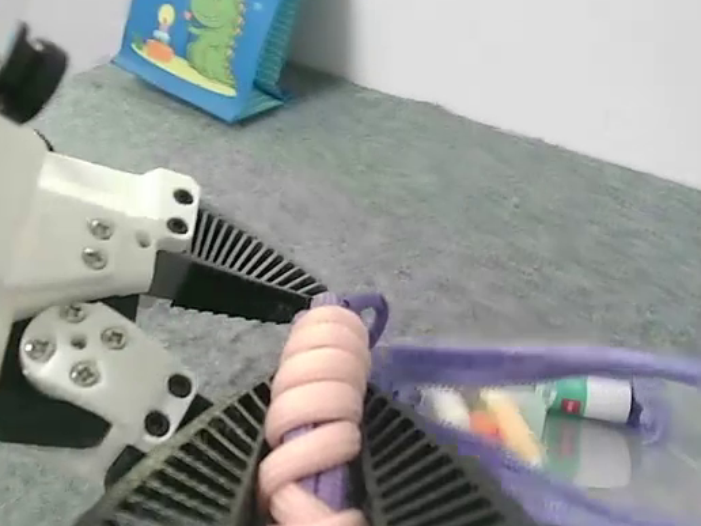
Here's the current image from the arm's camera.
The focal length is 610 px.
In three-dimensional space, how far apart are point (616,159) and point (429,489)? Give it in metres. 0.50 m.
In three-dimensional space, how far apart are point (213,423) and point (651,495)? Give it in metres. 0.27 m.
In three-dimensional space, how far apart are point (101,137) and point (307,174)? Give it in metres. 0.21 m.
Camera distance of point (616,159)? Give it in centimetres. 53 cm.
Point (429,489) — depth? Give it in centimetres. 9 cm.
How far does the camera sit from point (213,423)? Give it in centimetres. 11 cm.
